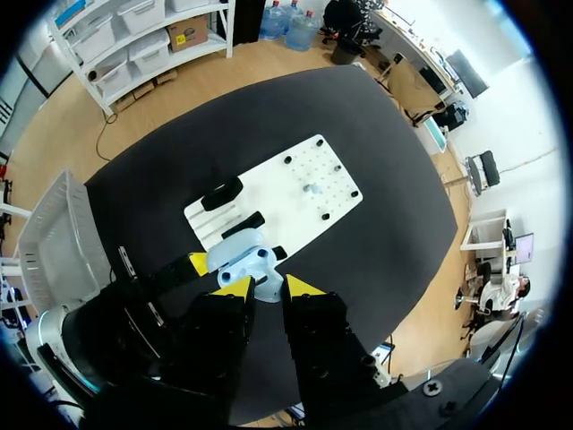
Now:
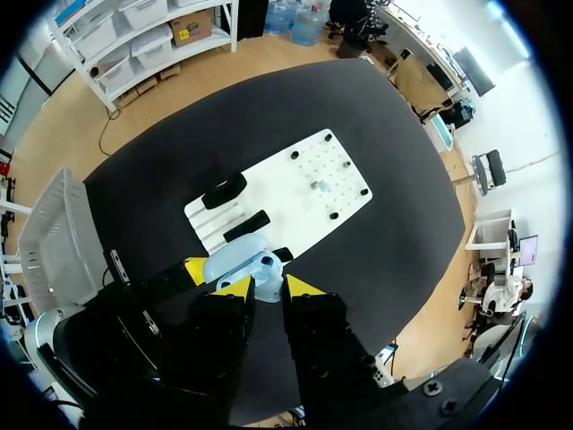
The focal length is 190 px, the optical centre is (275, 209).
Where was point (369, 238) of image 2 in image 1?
[360, 238]
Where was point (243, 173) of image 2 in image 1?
[240, 177]
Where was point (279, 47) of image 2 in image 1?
[274, 53]
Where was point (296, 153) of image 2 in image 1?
[289, 158]
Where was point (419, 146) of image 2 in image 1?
[409, 149]
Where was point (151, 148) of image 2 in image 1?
[152, 153]
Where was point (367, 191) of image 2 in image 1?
[357, 193]
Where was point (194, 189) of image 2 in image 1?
[194, 192]
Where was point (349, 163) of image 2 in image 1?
[340, 167]
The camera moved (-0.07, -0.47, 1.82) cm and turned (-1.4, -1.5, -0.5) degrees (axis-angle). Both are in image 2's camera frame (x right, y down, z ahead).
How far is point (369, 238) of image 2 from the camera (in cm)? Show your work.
Match in image 1: (360, 238)
Lens distortion: too large to triangulate
Depth by eye ≈ 32.0 cm
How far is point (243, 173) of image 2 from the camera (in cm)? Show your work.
Match in image 1: (240, 177)
Lens distortion: small
Corrected for the turn = (240, 177) rotated by (1.4, 1.5, 0.5) degrees = (245, 172)
Parallax in x = 245 − 243 = 2 px, too small to triangulate
Depth by eye ≈ 29.3 cm
